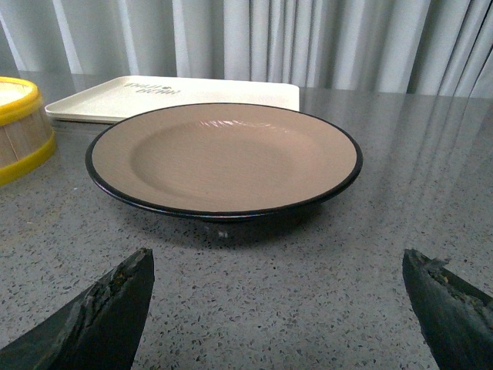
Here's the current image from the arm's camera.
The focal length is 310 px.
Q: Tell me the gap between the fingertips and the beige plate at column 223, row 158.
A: Approximately 0.207 metres
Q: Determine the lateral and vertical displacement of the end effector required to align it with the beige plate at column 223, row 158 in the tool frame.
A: 0.032 metres to the left, 0.054 metres down
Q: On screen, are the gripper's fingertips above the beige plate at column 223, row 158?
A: No
